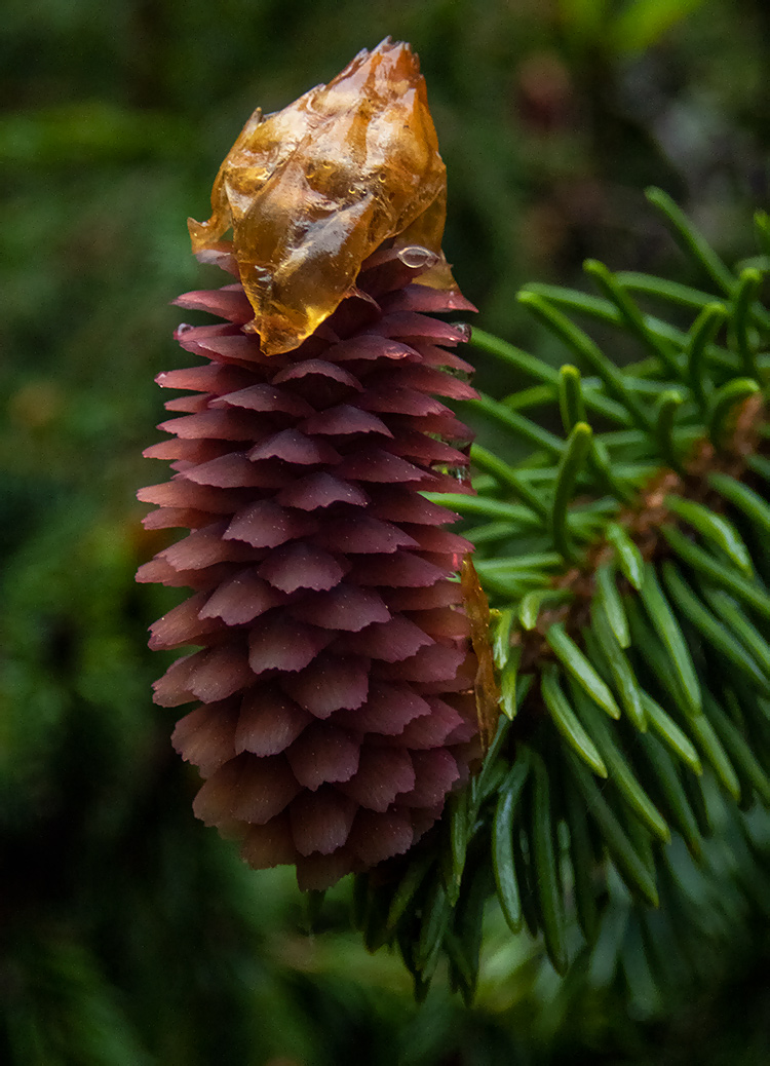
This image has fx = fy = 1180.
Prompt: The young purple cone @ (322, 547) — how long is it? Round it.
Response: 0.05 metres.

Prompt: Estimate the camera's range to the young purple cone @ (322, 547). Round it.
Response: 0.06 metres.

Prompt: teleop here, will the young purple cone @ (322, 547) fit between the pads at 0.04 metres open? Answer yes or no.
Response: Yes.

